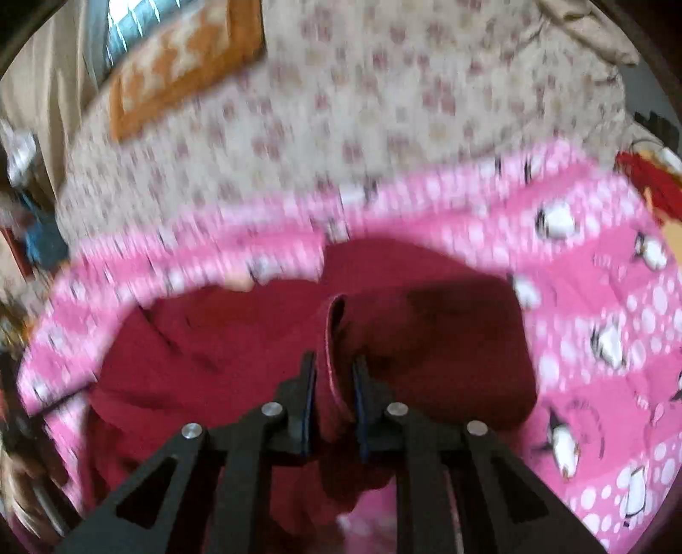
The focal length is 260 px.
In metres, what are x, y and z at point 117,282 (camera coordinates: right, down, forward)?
(-0.495, -0.021, 0.462)

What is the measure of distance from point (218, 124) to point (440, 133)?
0.347m

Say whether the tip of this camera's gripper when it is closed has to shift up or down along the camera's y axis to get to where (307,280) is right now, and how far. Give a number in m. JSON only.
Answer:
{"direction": "up", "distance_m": 0.048}

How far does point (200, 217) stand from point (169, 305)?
0.462ft

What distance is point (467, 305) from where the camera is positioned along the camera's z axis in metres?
0.164

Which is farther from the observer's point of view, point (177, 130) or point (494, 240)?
point (177, 130)

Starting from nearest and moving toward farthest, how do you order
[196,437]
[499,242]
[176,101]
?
1. [196,437]
2. [499,242]
3. [176,101]

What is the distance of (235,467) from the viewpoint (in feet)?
0.174

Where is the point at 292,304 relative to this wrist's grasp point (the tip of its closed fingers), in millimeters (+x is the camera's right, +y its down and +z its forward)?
(-38, -24, 127)

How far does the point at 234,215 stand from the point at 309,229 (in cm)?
11.2

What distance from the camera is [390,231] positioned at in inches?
12.06

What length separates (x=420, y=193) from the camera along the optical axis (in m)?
0.288

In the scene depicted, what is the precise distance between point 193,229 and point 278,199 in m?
0.151

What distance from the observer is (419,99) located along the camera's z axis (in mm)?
274

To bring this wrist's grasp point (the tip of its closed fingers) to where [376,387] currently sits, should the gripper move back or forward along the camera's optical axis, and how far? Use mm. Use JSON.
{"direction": "back", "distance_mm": 36}

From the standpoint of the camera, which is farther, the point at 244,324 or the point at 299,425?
the point at 244,324

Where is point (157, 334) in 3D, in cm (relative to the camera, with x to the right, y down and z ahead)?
(-21.4, 5.4, 27.3)

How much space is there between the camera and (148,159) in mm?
380

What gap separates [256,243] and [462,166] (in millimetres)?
298

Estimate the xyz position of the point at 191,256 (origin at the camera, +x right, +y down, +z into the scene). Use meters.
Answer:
(-0.230, -0.058, 0.391)

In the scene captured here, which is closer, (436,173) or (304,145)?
(436,173)

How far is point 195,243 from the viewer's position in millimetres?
378

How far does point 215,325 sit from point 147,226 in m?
0.315

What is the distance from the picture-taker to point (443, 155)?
27.6 cm

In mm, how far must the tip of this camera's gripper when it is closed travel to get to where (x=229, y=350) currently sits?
154

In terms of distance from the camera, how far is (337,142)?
0.311 meters

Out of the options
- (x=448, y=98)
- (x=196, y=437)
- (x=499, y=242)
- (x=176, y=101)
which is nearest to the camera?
(x=196, y=437)
